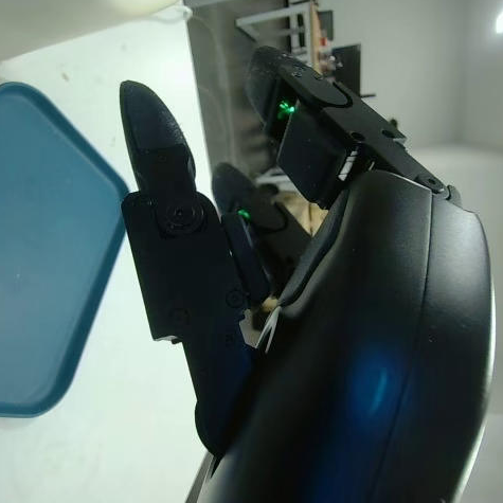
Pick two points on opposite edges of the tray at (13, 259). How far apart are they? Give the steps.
True span ≈ 26.2 cm
Edge pixels: (32, 88), (32, 416)
Span in pixels = 416 - 88 = 328 px
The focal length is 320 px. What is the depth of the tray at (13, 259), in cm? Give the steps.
Distance from the camera = focal length * true span / span in pixels = 320 * 26.2 / 328 = 25.6 cm
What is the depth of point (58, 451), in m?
0.276
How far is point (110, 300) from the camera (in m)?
0.337
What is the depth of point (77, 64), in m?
0.297
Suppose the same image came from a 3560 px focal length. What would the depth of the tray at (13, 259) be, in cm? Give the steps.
Distance from the camera = focal length * true span / span in pixels = 3560 * 26.2 / 328 = 284.4 cm
